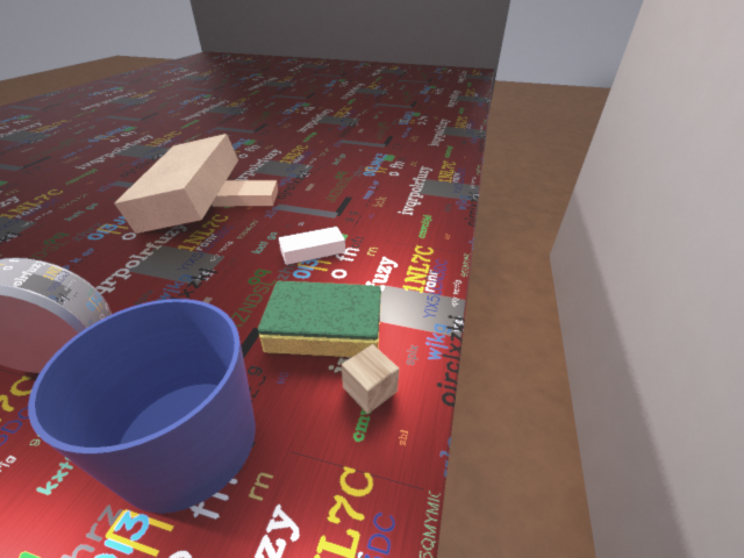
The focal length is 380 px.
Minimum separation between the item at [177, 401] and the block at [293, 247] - 0.147 meters
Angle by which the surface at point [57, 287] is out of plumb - 44 degrees
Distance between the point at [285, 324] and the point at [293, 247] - 0.120 meters
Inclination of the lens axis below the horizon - 39 degrees
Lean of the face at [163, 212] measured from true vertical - 0 degrees
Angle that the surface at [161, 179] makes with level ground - 12 degrees
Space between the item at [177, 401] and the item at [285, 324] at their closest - 0.036 meters
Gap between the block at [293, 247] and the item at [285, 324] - 0.058 meters
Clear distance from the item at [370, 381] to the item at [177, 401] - 0.061 meters
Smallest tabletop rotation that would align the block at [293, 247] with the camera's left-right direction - 21 degrees
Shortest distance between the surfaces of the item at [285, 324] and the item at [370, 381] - 0.008 meters
